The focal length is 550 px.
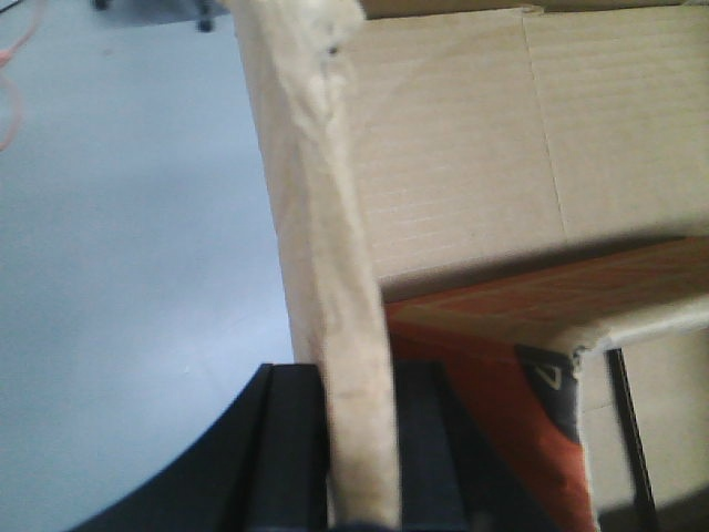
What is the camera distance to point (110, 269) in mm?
1284

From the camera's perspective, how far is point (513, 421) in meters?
0.183

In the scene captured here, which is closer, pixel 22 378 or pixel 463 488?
pixel 463 488

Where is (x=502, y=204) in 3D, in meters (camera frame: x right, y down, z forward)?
(0.085, -0.019, 0.289)

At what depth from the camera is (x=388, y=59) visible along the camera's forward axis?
285 mm

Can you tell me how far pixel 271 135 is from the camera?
4.73 inches

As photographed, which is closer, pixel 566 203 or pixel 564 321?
pixel 564 321

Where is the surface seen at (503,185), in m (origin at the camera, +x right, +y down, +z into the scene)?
(0.086, -0.030, 0.291)

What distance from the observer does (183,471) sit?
77mm

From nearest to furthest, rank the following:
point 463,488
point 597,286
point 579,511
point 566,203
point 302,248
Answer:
point 463,488, point 302,248, point 579,511, point 597,286, point 566,203

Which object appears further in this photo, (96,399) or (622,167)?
(96,399)

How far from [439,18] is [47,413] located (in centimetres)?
124.3

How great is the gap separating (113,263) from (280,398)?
4.274 feet

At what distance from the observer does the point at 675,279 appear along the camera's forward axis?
0.223 metres

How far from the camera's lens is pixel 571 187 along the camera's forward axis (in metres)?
0.300

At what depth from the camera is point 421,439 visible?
0.085 metres

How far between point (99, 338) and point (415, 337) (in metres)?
1.178

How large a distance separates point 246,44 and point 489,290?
0.535 ft

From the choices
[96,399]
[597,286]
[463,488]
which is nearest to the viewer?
[463,488]

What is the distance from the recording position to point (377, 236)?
27.6 cm

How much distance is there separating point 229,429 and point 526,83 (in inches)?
10.62

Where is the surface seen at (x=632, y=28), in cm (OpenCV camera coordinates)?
(16.9, -12.4, 32.0)

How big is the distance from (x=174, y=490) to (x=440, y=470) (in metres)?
0.036
